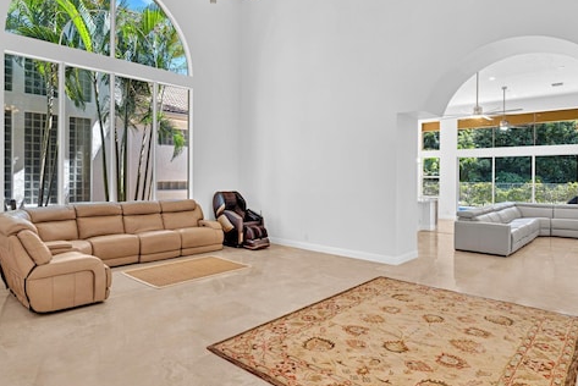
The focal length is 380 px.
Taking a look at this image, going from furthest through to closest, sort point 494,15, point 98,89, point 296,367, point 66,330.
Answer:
point 98,89 > point 494,15 > point 66,330 > point 296,367

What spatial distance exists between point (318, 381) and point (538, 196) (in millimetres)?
11879

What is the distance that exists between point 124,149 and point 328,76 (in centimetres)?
380

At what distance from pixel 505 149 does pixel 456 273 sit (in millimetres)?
8299

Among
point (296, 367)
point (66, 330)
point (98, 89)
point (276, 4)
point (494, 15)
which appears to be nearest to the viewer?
point (296, 367)

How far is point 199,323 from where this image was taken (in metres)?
3.48

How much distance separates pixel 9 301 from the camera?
13.0 ft

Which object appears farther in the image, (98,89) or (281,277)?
(98,89)

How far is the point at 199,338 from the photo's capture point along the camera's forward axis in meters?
3.14

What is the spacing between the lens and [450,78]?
5.69 metres

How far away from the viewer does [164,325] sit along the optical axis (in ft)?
11.2

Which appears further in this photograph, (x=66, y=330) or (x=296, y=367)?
(x=66, y=330)

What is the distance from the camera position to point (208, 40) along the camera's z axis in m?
7.67

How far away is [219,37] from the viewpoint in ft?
25.8

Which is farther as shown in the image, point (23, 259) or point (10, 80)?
point (10, 80)

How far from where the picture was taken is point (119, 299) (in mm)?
4101

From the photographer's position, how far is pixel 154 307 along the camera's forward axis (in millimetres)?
3883

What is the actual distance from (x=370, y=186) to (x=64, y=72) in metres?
5.14

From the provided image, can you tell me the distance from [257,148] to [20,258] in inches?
200

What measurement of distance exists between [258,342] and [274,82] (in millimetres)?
5637

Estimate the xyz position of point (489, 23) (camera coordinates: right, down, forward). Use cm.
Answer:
(263, -223, 510)

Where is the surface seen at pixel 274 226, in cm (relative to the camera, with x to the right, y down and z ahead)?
(-31, 67, 766)

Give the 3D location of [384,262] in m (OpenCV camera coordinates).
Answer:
(1.48, 1.07, 6.04)
